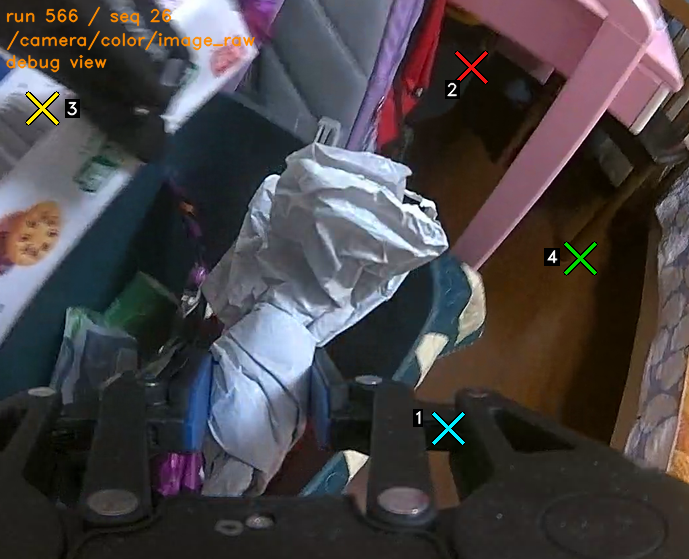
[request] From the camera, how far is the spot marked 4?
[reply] 133.9 cm
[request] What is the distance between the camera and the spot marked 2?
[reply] 92.5 cm
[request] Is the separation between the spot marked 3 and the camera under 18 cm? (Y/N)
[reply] Y
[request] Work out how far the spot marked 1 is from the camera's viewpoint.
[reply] 9.3 cm
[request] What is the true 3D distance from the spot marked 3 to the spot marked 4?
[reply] 144.8 cm
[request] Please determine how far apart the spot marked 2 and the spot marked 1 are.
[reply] 98.2 cm
